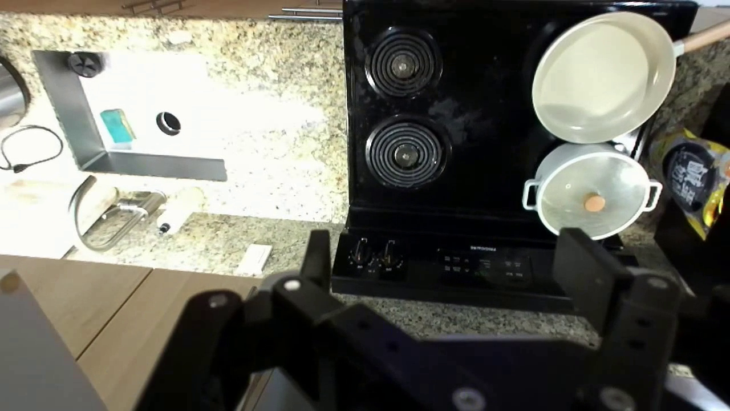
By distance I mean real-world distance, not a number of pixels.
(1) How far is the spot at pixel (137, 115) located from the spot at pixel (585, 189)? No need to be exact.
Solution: about 142 cm
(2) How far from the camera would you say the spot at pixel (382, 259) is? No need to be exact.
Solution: about 108 cm
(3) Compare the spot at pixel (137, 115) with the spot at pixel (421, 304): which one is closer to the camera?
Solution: the spot at pixel (421, 304)
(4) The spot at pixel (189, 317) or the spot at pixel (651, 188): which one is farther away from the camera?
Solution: the spot at pixel (651, 188)
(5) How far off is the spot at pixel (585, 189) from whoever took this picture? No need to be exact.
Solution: about 104 cm
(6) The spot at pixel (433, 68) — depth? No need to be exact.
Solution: about 102 cm
